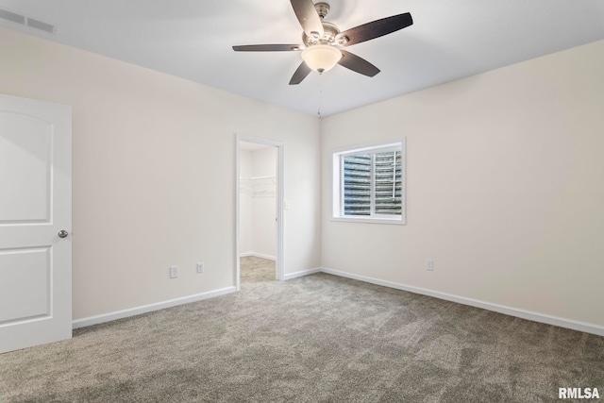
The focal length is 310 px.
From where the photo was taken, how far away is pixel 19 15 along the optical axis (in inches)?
93.6

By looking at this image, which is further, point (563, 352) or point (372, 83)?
point (372, 83)

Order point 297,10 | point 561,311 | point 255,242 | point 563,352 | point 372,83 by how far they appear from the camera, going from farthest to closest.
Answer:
point 255,242 > point 372,83 > point 561,311 > point 563,352 > point 297,10

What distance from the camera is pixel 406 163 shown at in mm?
4137

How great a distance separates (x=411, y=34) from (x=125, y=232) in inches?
131

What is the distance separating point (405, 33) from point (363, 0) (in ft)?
1.97

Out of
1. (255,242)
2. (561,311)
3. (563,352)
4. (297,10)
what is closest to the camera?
(297,10)

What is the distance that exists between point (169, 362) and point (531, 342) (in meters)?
2.95

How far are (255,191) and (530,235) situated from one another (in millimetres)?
5163

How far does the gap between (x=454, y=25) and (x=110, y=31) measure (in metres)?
2.86

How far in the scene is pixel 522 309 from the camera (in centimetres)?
317

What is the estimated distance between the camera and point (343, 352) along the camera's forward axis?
243 cm

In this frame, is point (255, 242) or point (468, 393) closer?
point (468, 393)

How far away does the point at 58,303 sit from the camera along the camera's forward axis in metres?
2.64

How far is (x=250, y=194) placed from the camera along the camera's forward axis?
704cm

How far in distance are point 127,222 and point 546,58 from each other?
453 cm

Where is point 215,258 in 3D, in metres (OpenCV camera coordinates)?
(-1.09, 0.72, 3.88)

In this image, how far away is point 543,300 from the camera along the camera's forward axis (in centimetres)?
305

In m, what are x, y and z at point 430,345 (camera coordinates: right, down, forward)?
(1.07, 1.20, 2.54)

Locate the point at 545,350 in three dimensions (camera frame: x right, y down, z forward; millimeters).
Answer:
(1951, 1192, 2451)

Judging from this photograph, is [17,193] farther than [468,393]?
Yes

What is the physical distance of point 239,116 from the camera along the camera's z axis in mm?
4133

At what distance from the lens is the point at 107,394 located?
6.25 ft
